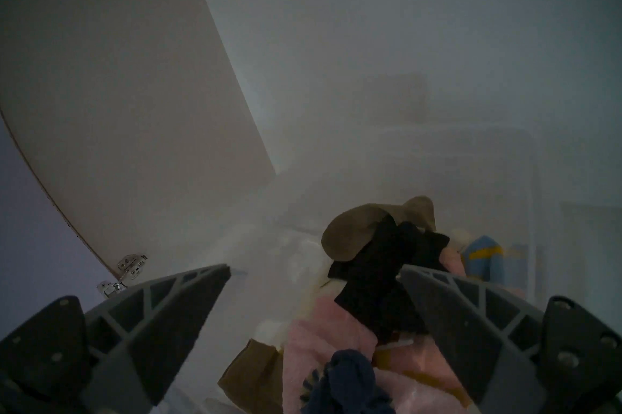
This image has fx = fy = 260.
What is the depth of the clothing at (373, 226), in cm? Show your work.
True size ~ 17.5 cm
Edges: (321, 244), (433, 206)
Size in the image = sqrt((433 - 321)**2 + (244 - 206)**2) = 118 px
Distance = focal length * true size / size in the image = 260 * 17.5 / 118 = 38.6 cm
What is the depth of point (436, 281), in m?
0.086
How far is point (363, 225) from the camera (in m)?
0.399
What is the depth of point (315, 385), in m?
0.218
